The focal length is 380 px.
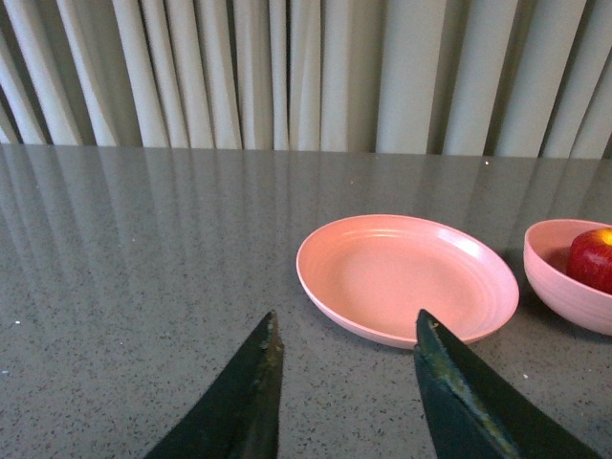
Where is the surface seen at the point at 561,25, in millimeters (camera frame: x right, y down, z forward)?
(406, -332, 600)

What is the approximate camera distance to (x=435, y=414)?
0.083 meters

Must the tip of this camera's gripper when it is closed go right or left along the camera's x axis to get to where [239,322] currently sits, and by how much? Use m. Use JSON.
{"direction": "left", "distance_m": 0.064}

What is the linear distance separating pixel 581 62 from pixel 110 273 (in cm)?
77.7

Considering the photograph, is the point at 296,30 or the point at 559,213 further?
the point at 296,30

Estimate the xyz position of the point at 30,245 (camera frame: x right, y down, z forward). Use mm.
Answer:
(-304, 11, 416)

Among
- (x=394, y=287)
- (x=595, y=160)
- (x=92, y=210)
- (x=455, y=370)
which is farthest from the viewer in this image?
(x=595, y=160)

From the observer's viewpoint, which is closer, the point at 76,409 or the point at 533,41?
the point at 76,409

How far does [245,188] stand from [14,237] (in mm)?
287

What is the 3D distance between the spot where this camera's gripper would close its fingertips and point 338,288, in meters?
0.252

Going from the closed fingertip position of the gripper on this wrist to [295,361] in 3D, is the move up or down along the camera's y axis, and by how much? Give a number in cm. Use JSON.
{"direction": "down", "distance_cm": 7.2}

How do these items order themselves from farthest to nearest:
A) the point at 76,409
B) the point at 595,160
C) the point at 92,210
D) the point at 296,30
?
the point at 595,160, the point at 296,30, the point at 92,210, the point at 76,409

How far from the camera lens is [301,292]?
0.354 m

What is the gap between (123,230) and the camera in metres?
0.448

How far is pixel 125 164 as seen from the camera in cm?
64.8

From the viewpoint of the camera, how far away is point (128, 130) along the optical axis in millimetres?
741

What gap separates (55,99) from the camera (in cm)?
69.0

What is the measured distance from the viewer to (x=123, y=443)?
224 mm

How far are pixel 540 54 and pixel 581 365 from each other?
0.558 metres

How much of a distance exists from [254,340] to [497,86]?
738mm

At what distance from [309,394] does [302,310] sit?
3.38 inches

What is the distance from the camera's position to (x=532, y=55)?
636mm

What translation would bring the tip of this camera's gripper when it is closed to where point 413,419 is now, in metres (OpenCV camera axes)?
(0.060, 0.096, 0.139)

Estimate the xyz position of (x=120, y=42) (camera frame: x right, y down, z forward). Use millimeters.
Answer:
(-318, -331, 651)

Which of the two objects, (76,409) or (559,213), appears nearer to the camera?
(76,409)

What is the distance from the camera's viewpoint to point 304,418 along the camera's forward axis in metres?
0.240

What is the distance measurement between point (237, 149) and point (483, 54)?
46.0 centimetres
